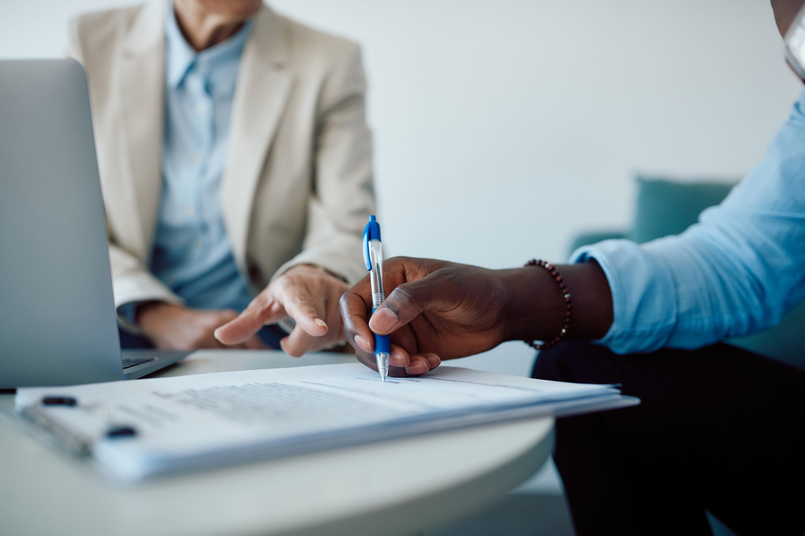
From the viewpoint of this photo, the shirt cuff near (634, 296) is 0.569 m away.
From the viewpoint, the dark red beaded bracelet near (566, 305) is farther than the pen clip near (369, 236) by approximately 0.078 m.
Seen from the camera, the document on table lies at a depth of 0.324 m.
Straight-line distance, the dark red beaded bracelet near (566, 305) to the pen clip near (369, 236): 0.196 m.
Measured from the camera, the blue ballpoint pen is 0.470 m away.
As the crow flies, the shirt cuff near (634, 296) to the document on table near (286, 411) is 0.366 m.
